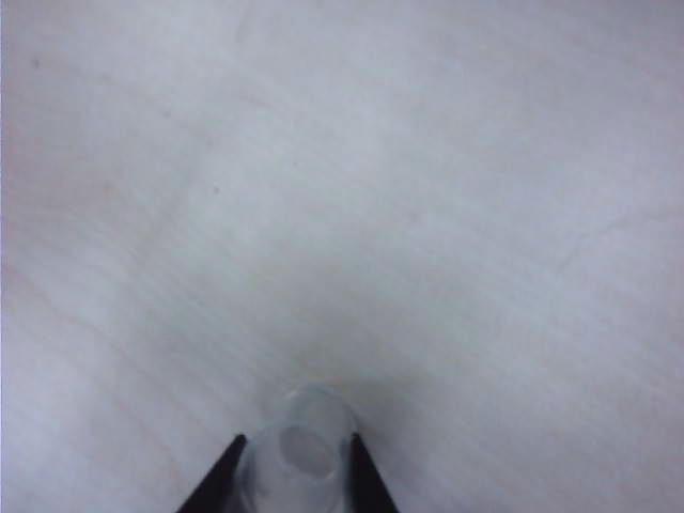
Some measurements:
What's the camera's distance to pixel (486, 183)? 11.3 cm
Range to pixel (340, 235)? 11.9 cm
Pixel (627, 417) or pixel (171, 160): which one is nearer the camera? Pixel (627, 417)
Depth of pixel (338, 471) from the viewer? 11.2 cm
